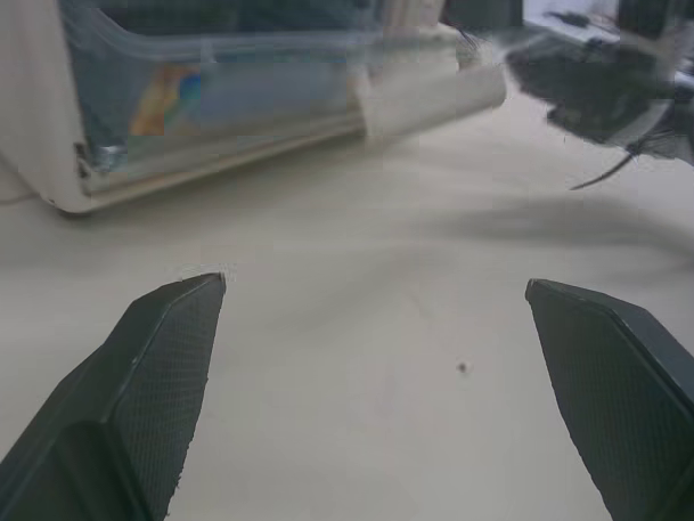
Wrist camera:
Length of the straight line joining the spot at 543,74 and the spot at 0,168 (m)? Leave out the unit.
0.346
What distance separates the spot at 202,322 from the camera (m)? Leave out the unit.
0.087
Give the depth of the spot at 165,124 relative to the camera. Use m. Leave out the unit.
0.236
distance from camera to the spot at 0,168 (m)? Leave out the unit.
0.265
What's the camera depth reading for the spot at 103,416 (m)? Leave out the unit.
0.056
